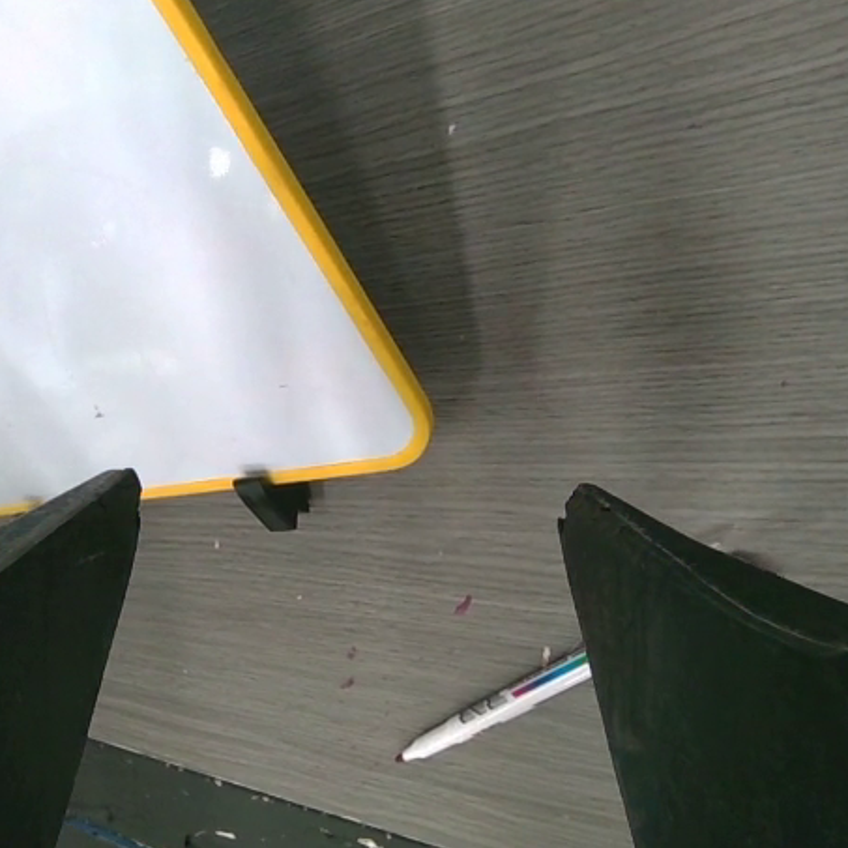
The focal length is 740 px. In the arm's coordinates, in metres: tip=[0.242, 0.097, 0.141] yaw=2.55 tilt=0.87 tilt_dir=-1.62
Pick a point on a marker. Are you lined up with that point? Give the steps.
Marker: pixel (555, 678)
Spot straight below the gripper: (544, 409)
Gap right in the image ≈ 0.011 m
Gap up in the image ≈ -0.096 m
Image right, in the arm's axes = (cos(yaw), sin(yaw)) = (cos(2.55), sin(2.55)) = (-0.830, 0.558)
Image up, in the arm's axes = (-sin(yaw), cos(yaw)) = (-0.558, -0.830)
Move = gap right × image right + gap up × image up = 0.011 × (-0.830, 0.558) + (-0.096) × (-0.558, -0.830) = (0.044, 0.086) m
Target = tip + move = (0.242, 0.097) + (0.044, 0.086) = (0.286, 0.183) m
Distance to move = √(0.044² + 0.086²) = 0.097 m
Lined up (within 0.02 m)? 0.097 ≥ 0.02, so no
